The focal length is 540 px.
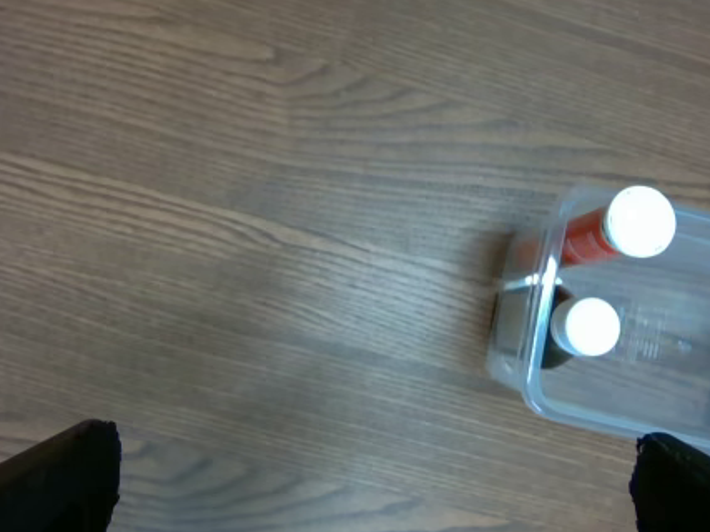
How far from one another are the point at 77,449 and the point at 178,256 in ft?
0.963

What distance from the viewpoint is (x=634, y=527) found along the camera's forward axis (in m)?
0.379

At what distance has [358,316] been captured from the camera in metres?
0.374

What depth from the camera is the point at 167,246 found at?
366mm

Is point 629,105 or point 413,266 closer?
point 413,266

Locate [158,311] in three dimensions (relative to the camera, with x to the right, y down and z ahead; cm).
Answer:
(-13.0, 3.0, 36.2)

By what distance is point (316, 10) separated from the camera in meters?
0.393

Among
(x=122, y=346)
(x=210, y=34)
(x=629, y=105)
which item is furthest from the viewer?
(x=629, y=105)

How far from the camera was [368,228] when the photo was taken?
1.250 ft

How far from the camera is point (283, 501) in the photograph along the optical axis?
358 millimetres

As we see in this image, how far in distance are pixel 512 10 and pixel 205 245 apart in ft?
0.954

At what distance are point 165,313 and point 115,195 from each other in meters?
0.086

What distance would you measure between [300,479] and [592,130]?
1.089 feet

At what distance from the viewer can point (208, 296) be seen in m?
0.366

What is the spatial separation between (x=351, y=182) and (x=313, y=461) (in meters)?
0.193

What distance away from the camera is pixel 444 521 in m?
0.367

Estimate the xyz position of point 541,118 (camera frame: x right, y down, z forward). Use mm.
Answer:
(141, -111, 402)

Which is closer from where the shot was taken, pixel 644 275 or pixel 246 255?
pixel 246 255

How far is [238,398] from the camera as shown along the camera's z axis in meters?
0.361

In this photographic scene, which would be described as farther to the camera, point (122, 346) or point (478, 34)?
point (478, 34)

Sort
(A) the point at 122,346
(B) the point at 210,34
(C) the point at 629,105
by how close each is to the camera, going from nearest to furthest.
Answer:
(A) the point at 122,346, (B) the point at 210,34, (C) the point at 629,105

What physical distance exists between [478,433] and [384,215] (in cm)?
16.6

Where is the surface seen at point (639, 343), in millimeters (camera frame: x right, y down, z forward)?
(211, 58, 393)
